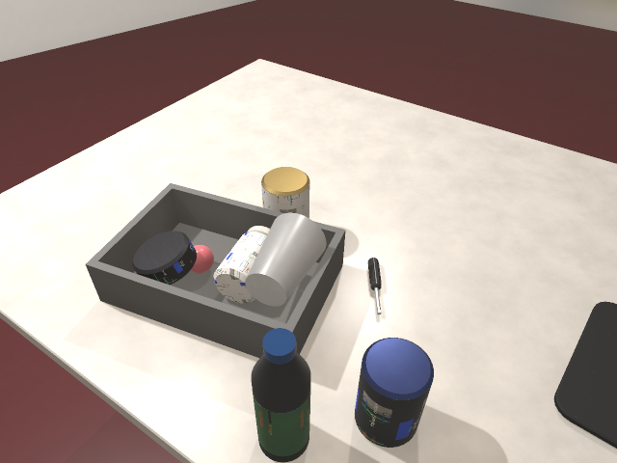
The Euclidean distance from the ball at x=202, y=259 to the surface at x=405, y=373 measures 35.1 centimetres.
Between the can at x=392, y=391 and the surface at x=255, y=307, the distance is 27.0 centimetres.
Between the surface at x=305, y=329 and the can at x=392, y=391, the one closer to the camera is the can at x=392, y=391.
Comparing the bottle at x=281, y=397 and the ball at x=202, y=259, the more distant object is the ball.
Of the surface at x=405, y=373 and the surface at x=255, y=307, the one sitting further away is the surface at x=255, y=307.
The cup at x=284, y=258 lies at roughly 61.7 centimetres from the camera.
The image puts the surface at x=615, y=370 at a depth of 61.3 centimetres.
